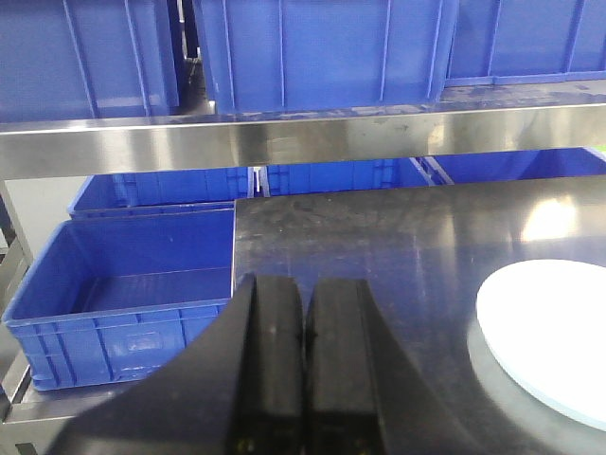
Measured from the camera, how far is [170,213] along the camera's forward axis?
1086 millimetres

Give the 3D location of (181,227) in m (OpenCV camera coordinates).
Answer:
(-0.262, 0.045, 1.104)

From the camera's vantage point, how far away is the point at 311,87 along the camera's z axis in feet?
2.007

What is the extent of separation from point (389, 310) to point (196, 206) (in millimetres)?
757

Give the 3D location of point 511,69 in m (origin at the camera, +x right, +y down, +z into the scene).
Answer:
(0.348, -0.219, 0.740)

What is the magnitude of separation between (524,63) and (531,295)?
1.500 feet

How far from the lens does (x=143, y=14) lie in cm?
54.3

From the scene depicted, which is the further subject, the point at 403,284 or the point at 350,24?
the point at 350,24

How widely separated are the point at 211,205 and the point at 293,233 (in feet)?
2.011

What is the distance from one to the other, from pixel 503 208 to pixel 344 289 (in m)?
0.529

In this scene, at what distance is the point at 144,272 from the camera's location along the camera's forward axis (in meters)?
1.151

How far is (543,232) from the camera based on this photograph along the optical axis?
1.734ft

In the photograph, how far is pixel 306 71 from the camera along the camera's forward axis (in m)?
0.602

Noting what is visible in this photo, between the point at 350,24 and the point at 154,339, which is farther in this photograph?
the point at 154,339

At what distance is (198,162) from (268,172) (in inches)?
29.40

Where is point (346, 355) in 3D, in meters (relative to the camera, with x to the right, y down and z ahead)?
(0.010, 0.027, 0.085)

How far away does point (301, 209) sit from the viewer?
0.583 m

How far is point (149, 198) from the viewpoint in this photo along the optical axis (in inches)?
56.33

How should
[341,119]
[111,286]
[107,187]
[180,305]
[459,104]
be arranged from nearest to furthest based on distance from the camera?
1. [341,119]
2. [459,104]
3. [180,305]
4. [111,286]
5. [107,187]

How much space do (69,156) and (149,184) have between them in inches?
34.15

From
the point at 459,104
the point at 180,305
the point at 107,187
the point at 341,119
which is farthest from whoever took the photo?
the point at 107,187

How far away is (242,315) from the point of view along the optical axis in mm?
95
